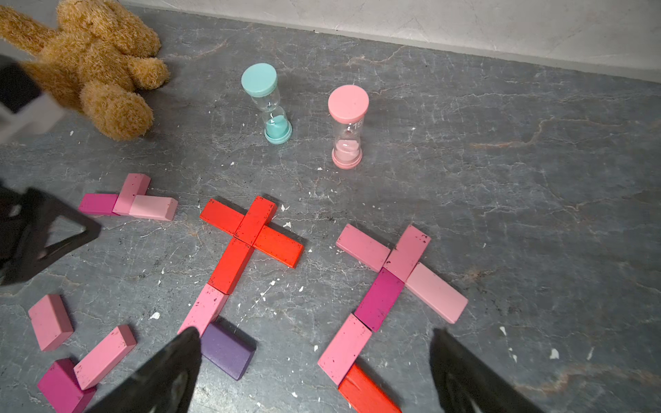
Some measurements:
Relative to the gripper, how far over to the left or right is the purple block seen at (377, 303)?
Right: 6.4 centimetres

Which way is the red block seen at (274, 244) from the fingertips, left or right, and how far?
Left: 5.8 centimetres

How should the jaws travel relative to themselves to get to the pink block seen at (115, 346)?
Left: 23.9 centimetres, down: 17.0 centimetres, forward: 11.0 centimetres

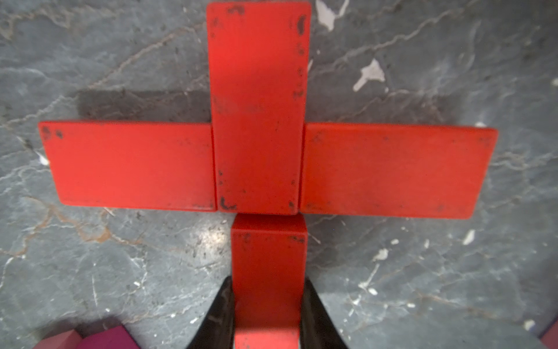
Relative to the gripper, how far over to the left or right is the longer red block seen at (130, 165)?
Left: 5.0 centimetres

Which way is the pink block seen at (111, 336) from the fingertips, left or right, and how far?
Left: 8.9 centimetres

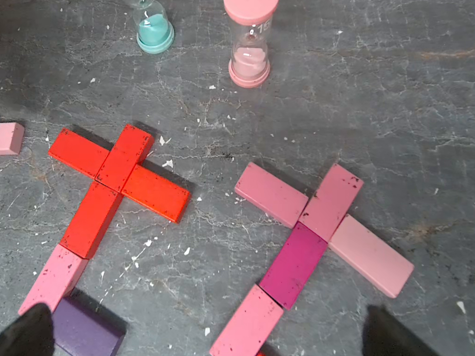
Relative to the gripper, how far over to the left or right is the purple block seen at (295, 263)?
Right: 6.6 centimetres

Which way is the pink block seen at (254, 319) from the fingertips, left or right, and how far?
Right: 3.2 centimetres

